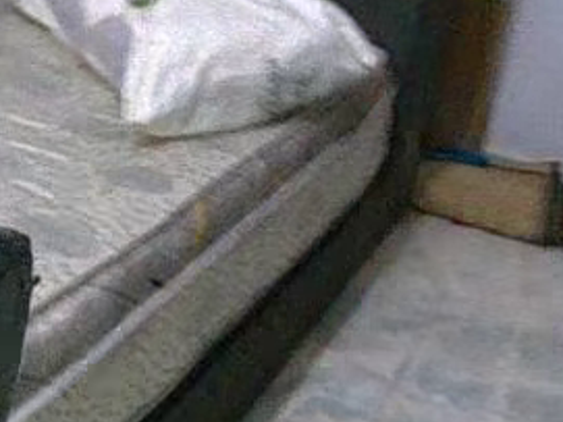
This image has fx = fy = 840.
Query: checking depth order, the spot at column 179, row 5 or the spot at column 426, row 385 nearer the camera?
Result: The spot at column 179, row 5
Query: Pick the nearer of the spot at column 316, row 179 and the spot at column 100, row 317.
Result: The spot at column 100, row 317
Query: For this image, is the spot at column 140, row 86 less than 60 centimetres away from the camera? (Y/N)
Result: N
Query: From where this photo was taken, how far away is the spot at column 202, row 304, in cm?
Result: ~95.8 centimetres
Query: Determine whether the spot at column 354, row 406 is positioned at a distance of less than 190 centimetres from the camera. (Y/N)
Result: Y
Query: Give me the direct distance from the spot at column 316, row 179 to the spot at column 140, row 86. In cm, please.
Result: ~29.0 centimetres
